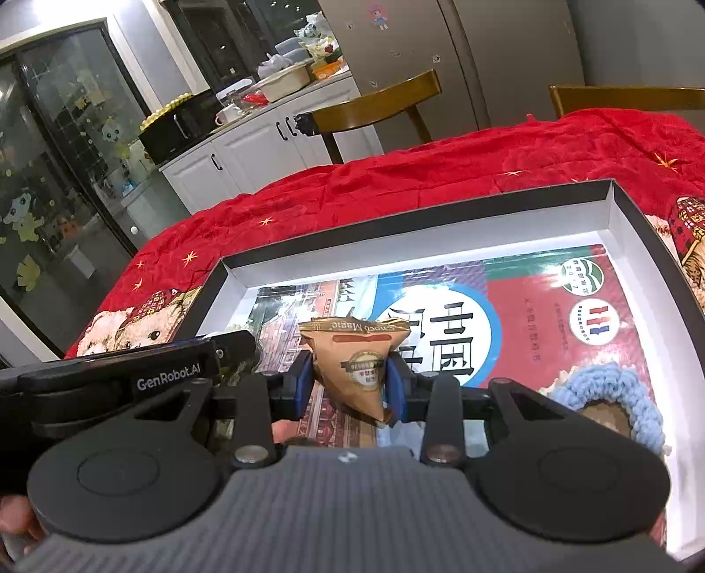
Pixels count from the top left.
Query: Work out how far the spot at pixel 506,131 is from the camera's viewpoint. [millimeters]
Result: The estimated depth of the spot at pixel 506,131 from the camera is 327 millimeters.
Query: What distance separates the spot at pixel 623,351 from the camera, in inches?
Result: From where the picture was taken, the spot at pixel 623,351 is about 4.6 inches away.
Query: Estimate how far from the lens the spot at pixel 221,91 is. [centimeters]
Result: The estimated depth of the spot at pixel 221,91 from the camera is 172.7 centimeters.
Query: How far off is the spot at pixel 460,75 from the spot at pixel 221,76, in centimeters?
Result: The estimated distance from the spot at pixel 460,75 to the spot at pixel 221,76 is 161.2 centimeters.
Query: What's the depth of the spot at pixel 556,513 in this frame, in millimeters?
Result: The range from the camera to the spot at pixel 556,513 is 34 millimeters.
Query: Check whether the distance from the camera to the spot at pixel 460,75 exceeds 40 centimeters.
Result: yes
